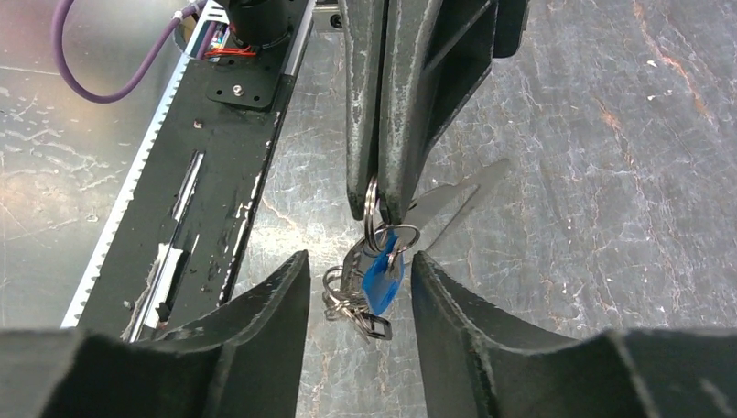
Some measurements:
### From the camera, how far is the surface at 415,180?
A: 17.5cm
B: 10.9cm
B

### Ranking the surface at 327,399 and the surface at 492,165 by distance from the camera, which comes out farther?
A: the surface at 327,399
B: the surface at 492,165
B

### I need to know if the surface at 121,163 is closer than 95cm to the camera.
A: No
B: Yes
B

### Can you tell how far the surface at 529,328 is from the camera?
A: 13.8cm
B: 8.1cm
B

